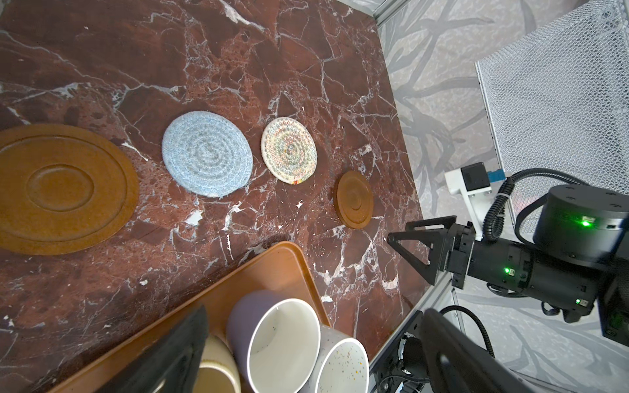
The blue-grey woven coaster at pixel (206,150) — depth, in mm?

281 millimetres

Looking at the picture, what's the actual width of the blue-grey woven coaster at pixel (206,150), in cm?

10.4 centimetres

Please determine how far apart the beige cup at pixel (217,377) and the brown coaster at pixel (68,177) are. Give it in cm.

21.5 centimetres

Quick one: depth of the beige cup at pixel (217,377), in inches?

7.2 inches

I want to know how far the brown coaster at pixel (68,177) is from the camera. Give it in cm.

20.3 centimetres

